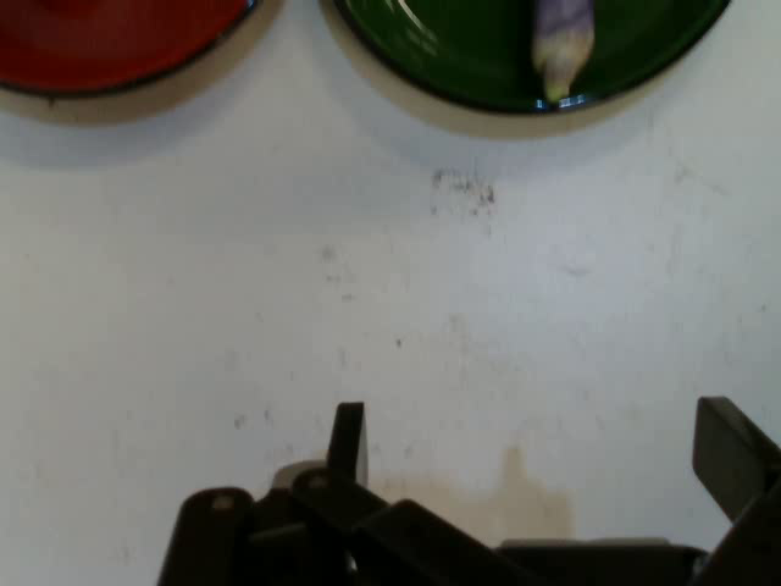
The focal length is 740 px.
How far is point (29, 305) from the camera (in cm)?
41.2
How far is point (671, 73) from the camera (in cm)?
39.7
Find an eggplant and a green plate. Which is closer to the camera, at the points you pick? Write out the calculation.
Eggplant: at (565, 33), depth ≈ 36.1 cm
Green plate: at (465, 49), depth ≈ 40.1 cm
Comparison: 36.1 < 40.1
Closer to the camera: eggplant
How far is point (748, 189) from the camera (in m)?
0.388
